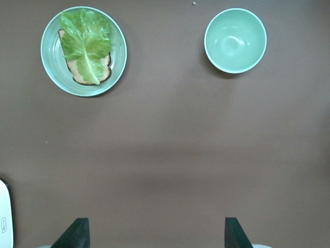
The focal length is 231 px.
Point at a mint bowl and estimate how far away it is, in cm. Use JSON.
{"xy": [236, 40], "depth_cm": 52.9}
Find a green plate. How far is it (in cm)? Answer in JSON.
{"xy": [47, 49], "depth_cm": 53.2}
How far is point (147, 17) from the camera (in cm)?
53.6
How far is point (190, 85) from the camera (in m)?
0.555
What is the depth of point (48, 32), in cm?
52.6
